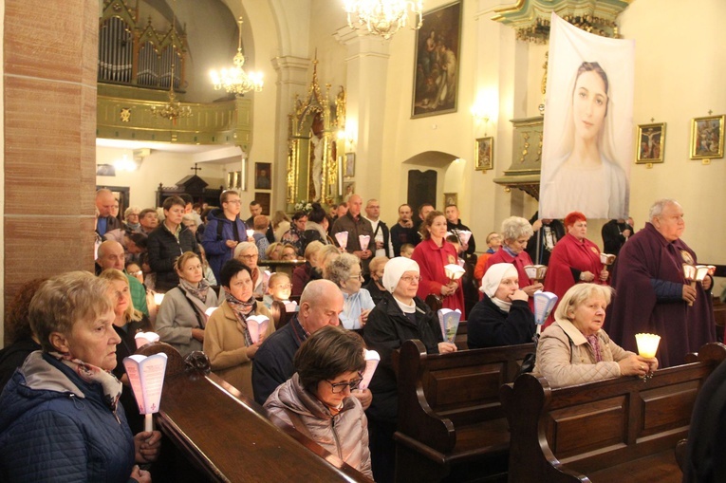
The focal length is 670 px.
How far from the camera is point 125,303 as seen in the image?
3.72 metres

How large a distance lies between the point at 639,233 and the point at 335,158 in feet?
33.7

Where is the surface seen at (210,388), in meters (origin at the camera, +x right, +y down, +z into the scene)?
(-0.61, 0.58, 2.65)

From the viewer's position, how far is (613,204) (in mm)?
7801

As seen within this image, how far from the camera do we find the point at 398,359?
12.1 ft

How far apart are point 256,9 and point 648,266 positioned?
13374mm

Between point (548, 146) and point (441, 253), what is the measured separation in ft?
7.49

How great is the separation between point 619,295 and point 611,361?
66.6 inches

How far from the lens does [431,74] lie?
476 inches

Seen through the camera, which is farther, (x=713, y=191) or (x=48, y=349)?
(x=713, y=191)

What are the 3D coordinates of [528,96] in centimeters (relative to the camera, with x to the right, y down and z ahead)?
(252, -221, 1016)

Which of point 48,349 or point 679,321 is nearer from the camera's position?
point 48,349

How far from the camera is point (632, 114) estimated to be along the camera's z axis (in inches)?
314

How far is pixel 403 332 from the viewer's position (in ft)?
12.7

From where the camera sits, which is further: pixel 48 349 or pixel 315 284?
pixel 315 284

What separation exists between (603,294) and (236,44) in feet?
54.1

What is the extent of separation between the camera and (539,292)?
419cm

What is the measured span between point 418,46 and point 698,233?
6375mm

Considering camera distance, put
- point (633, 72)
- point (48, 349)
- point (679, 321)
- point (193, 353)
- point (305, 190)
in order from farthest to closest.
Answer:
1. point (305, 190)
2. point (633, 72)
3. point (679, 321)
4. point (193, 353)
5. point (48, 349)

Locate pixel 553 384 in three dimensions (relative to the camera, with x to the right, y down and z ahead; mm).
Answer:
(927, 697, 3240)

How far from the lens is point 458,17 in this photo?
37.3 feet

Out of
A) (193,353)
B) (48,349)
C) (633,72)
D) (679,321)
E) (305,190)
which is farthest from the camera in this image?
(305,190)

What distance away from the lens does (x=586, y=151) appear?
7.58 m
